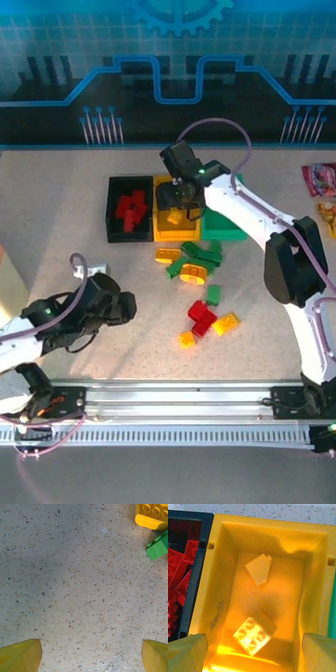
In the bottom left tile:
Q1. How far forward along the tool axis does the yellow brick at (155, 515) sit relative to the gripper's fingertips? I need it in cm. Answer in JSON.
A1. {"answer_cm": 16.2}

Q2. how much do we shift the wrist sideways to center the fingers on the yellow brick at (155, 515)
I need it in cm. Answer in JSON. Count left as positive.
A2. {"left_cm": -8.8}

